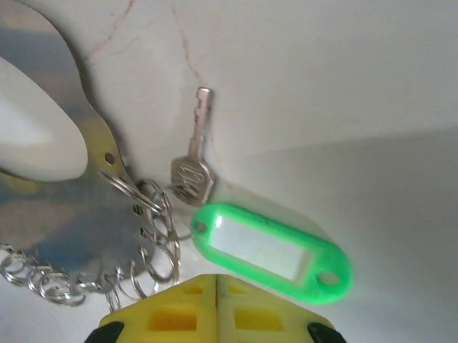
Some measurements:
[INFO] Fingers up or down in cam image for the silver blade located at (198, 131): up
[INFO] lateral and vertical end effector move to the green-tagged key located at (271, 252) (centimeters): right 1.6, up 1.4
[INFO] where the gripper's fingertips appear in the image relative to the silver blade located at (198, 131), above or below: below
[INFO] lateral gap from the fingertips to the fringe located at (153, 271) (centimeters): left 2.5
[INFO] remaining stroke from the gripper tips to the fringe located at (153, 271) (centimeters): 1.9
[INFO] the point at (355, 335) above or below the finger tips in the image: below
